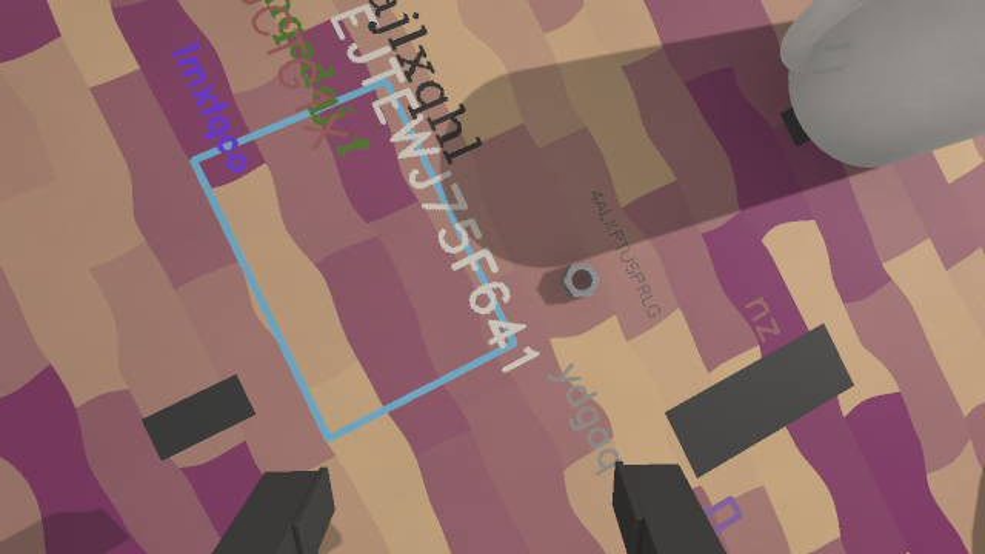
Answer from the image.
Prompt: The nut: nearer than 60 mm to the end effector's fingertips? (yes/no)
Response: no

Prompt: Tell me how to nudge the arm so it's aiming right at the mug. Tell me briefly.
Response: Translate 144 mm right and 103 mm up.

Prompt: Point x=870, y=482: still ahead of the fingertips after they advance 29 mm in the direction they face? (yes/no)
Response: yes

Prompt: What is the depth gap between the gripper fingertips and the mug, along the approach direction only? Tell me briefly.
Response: Around 83 mm forward.

